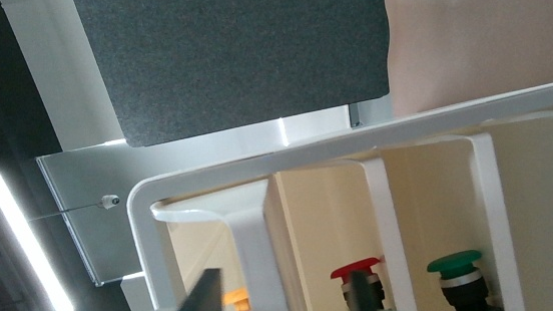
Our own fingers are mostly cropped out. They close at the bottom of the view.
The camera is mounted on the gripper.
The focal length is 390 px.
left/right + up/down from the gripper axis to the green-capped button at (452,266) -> Right by 10.8 cm and down by 2.1 cm.
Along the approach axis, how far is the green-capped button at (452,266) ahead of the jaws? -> About 9.6 cm.
